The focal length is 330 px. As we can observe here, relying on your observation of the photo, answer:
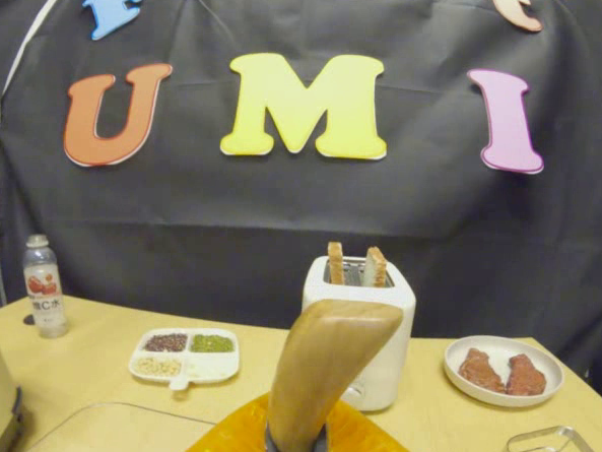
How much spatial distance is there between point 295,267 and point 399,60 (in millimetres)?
612

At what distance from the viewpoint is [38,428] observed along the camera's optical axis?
0.617ft

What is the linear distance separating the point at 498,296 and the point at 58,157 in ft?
3.618

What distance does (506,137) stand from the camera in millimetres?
618

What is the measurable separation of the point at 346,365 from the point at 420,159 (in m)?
0.654

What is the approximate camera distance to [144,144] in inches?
25.32

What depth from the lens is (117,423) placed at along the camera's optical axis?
0.241 metres

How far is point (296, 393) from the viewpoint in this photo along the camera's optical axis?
85 mm

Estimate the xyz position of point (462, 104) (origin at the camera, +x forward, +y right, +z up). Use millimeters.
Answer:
(644, 373, 334)

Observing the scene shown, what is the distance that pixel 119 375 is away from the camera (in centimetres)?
33.5

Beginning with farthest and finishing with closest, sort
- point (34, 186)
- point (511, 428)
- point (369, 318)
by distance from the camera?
point (34, 186) > point (511, 428) > point (369, 318)

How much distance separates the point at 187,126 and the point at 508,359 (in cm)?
80.3

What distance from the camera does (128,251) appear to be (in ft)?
2.156

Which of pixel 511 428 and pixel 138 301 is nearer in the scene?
pixel 511 428

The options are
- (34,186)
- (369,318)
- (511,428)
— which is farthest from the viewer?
(34,186)

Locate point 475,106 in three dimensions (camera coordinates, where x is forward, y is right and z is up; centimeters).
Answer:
(63.9, 40.6, 33.3)

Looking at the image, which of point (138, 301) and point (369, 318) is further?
point (138, 301)

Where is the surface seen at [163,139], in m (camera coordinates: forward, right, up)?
(0.652, -0.297, 0.225)

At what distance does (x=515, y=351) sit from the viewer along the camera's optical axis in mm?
421

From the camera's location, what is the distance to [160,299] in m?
0.672

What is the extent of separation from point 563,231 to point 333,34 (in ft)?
2.546

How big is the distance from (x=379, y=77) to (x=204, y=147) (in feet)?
1.432
